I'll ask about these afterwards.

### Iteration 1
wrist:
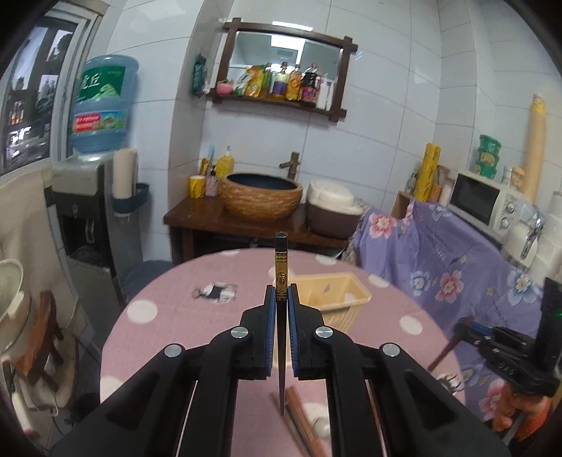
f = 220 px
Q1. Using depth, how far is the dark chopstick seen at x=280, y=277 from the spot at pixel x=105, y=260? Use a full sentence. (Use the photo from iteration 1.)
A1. A straight line from the dark chopstick seen at x=280, y=277 to the spot at pixel x=105, y=260 would be 87.9 cm long.

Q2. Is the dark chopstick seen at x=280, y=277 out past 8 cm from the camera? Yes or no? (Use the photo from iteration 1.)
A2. yes


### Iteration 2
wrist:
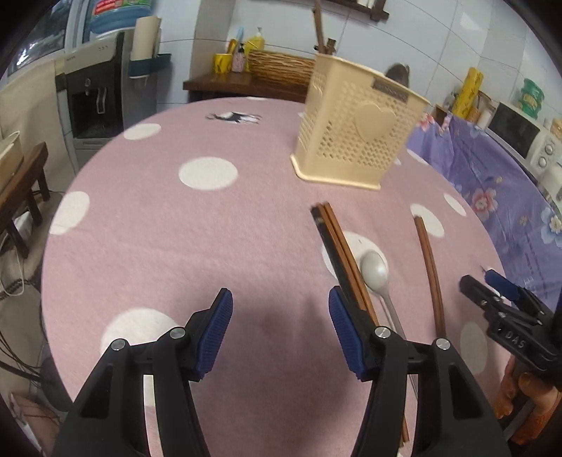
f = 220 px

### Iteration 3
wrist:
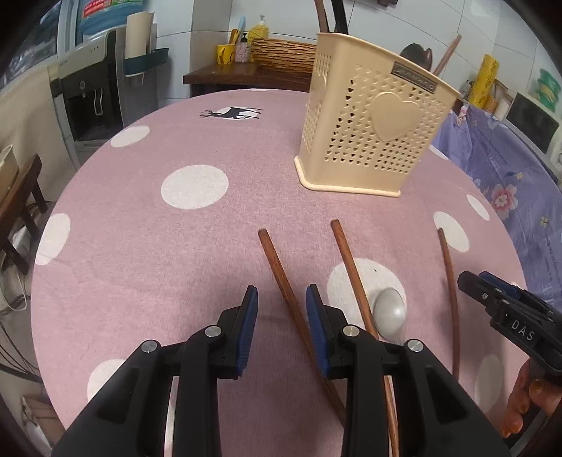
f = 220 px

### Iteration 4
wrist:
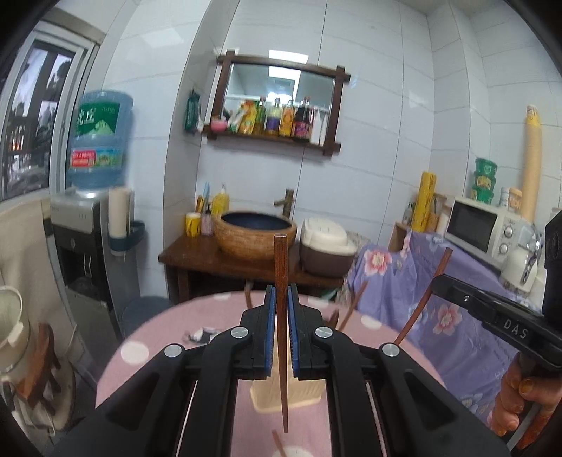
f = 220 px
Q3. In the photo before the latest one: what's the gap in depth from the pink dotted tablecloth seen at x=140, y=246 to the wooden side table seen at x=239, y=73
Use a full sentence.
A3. The wooden side table seen at x=239, y=73 sits deeper in the scene than the pink dotted tablecloth seen at x=140, y=246, by 43.1 cm.

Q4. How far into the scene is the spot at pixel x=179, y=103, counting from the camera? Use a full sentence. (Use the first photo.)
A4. The spot at pixel x=179, y=103 has a depth from the camera of 69.7 cm.

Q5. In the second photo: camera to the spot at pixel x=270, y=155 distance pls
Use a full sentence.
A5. From where the picture was taken, the spot at pixel x=270, y=155 is about 28.9 cm away.

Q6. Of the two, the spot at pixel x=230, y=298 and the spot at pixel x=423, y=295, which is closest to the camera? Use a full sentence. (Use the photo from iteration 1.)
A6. The spot at pixel x=230, y=298 and the spot at pixel x=423, y=295 differ in depth, and the closer of them is the spot at pixel x=230, y=298.

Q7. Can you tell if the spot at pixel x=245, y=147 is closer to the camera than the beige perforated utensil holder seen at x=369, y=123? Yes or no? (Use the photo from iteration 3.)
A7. no

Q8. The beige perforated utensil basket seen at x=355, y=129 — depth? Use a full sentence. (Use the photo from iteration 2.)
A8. The distance between the lens and the beige perforated utensil basket seen at x=355, y=129 is 21.4 cm.

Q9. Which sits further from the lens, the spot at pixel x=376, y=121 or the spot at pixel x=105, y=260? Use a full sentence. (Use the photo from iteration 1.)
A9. In terms of distance to the camera, between the spot at pixel x=105, y=260 and the spot at pixel x=376, y=121 the larger belongs to the spot at pixel x=376, y=121.

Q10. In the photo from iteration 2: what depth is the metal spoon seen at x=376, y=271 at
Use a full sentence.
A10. The metal spoon seen at x=376, y=271 lies at roughly 17.5 cm from the camera.

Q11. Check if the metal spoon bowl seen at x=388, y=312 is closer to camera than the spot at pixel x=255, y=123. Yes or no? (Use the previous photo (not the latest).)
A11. yes

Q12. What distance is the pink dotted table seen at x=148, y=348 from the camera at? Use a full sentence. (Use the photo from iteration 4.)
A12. The camera sees the pink dotted table seen at x=148, y=348 at a depth of 36.6 cm.

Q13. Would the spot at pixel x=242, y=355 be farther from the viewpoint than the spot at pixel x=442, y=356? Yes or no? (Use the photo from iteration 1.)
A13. no

